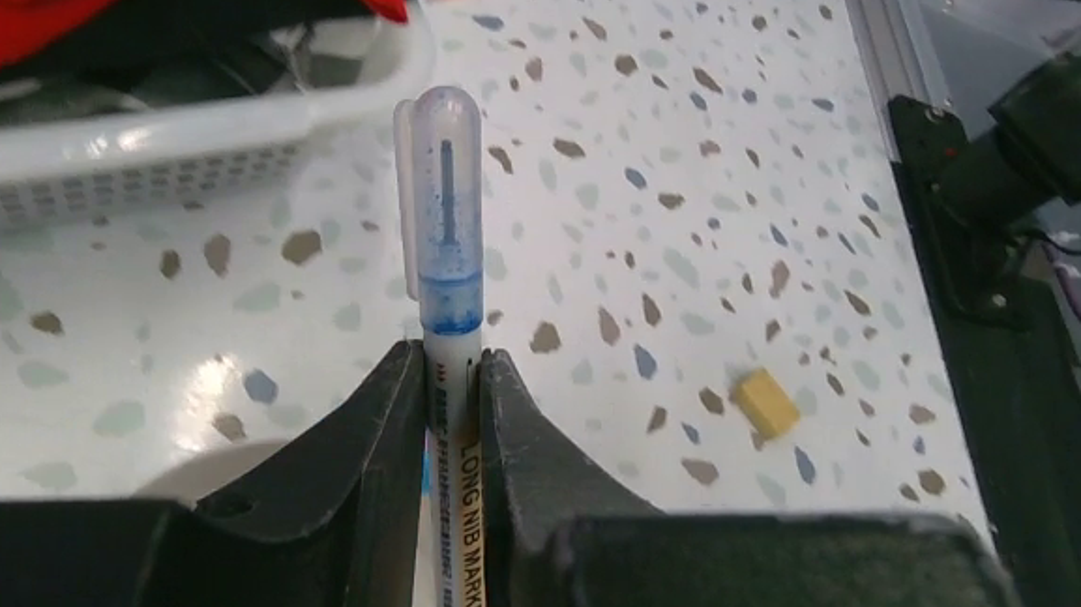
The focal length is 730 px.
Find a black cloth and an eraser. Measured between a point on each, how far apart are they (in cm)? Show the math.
Black cloth: at (195, 4), depth ~ 22.2 cm
Eraser: at (757, 394), depth ~ 38.4 cm
Gap across the image ~ 27.7 cm
Depth gap = 38.4 - 22.2 = 16.2 cm
Straight-line distance = sqrt(gap across the image**2 + depth gap**2) = sqrt(27.7**2 + 16.2**2) = 32.1 cm
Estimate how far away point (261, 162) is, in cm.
31.2
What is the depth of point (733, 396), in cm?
39.2
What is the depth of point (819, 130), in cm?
54.3
